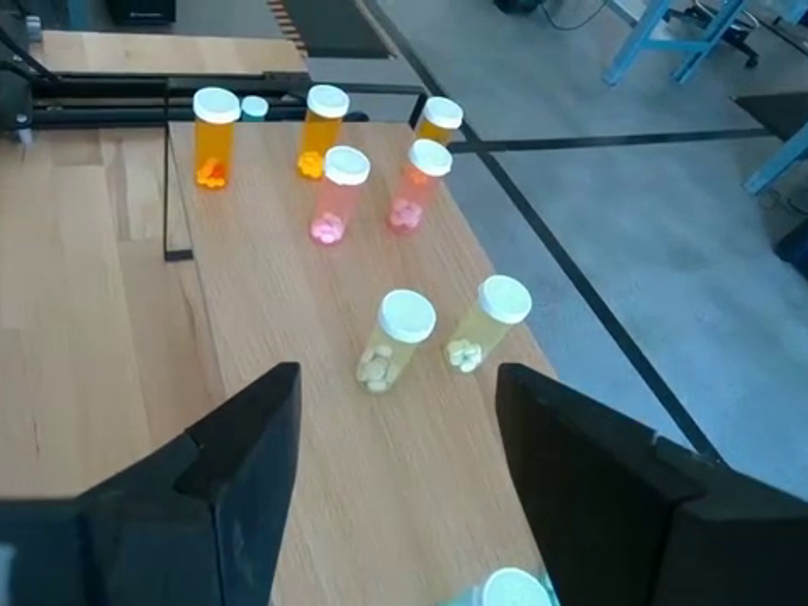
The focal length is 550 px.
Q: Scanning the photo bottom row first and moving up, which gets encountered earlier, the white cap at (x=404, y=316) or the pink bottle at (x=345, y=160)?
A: The white cap
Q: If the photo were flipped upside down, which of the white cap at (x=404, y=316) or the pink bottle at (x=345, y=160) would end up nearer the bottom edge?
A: The pink bottle
